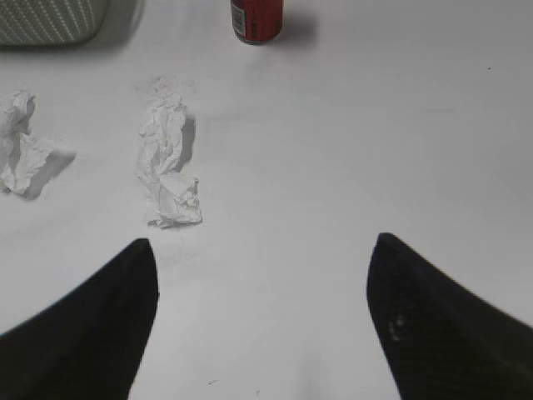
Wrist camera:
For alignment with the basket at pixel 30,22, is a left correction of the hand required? Yep
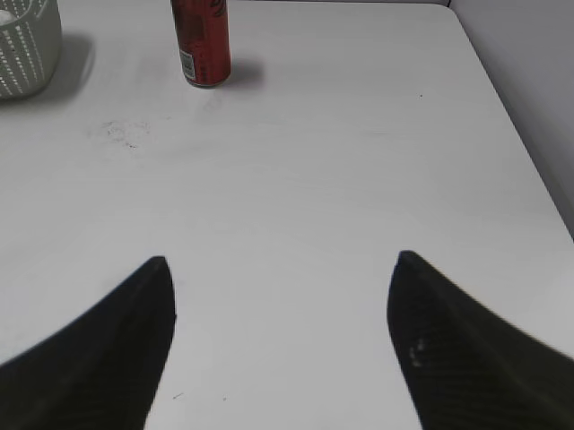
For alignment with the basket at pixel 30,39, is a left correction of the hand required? Yep
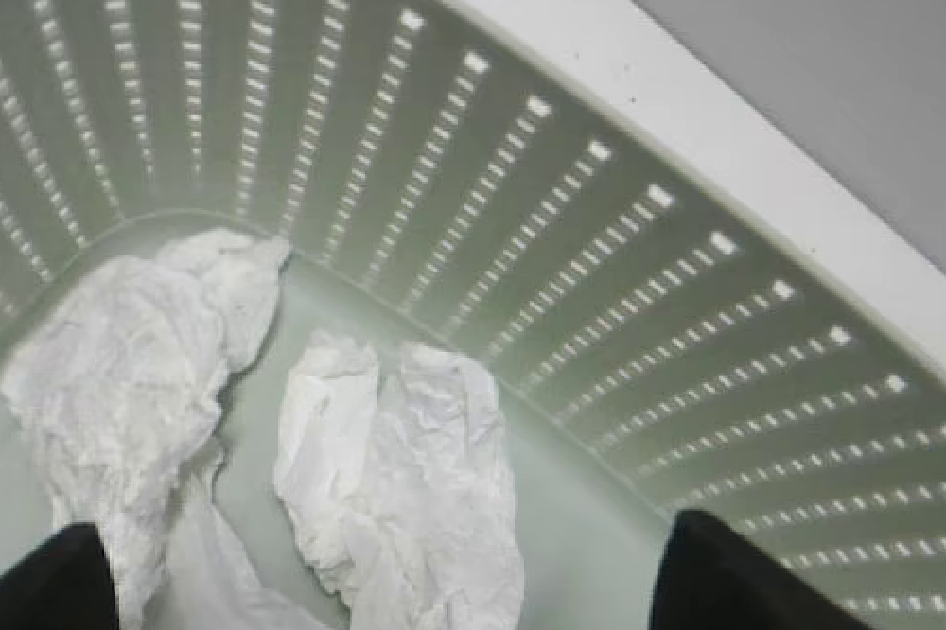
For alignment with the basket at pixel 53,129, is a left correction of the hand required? Yep
